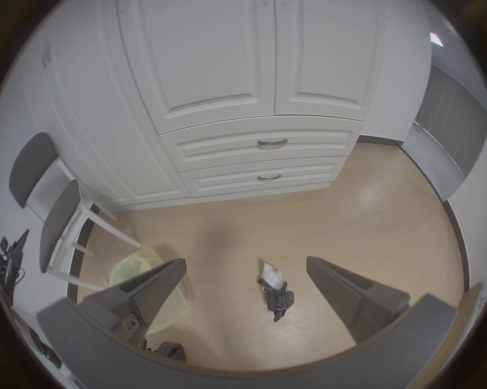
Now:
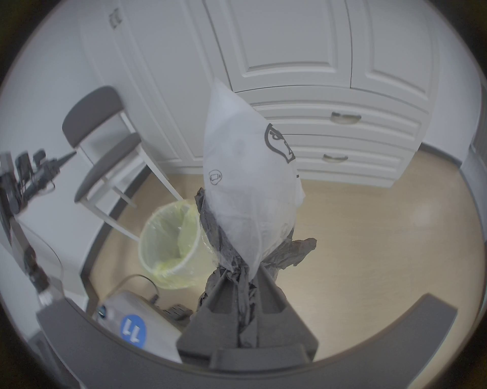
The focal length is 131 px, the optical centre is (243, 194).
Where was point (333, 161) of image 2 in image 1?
[268, 180]
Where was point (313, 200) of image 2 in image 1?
[256, 217]
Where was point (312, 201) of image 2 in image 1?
[255, 219]
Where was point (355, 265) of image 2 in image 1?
[304, 268]
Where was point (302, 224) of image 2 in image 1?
[249, 243]
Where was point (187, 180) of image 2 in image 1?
[135, 218]
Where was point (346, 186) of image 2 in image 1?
[285, 196]
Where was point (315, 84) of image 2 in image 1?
[238, 118]
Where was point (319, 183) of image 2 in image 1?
[260, 199]
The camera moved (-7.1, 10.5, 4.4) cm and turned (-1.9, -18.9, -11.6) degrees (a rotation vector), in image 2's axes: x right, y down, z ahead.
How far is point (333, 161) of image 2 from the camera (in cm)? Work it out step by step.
Match in image 1: (268, 180)
Lens distortion: too large to triangulate
Depth by eye ≈ 50.2 cm
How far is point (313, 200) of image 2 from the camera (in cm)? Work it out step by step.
Match in image 1: (256, 217)
Lens distortion: too large to triangulate
Depth by eye ≈ 57.1 cm
